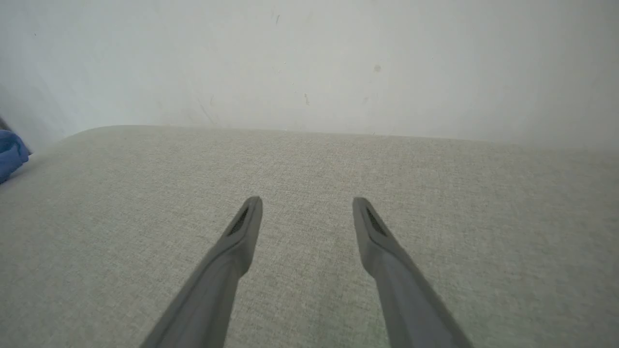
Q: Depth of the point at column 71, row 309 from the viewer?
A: 136 mm
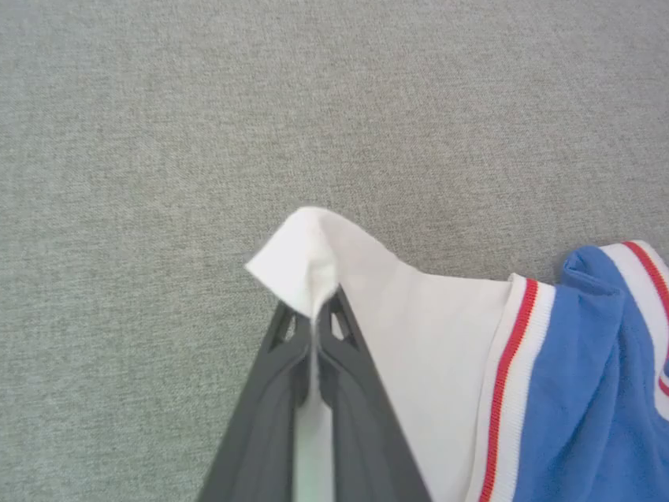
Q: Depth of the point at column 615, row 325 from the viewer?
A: 153 mm
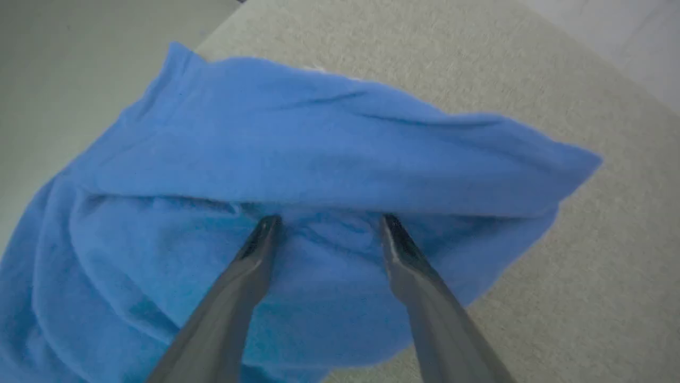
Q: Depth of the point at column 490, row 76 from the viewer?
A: 198 mm
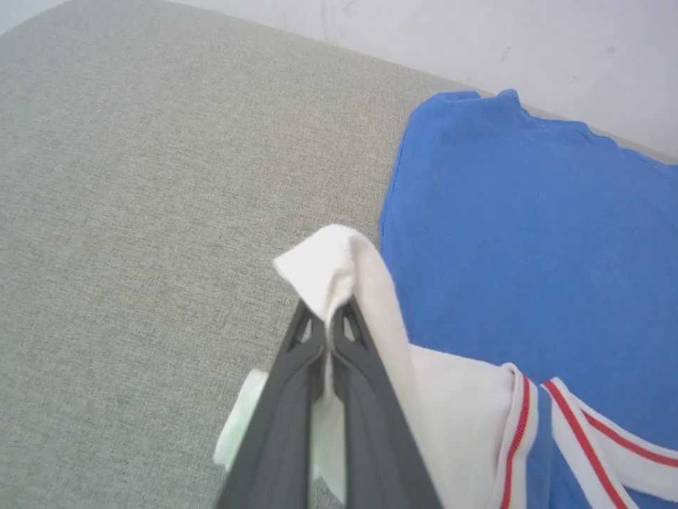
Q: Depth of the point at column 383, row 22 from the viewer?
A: 495 mm
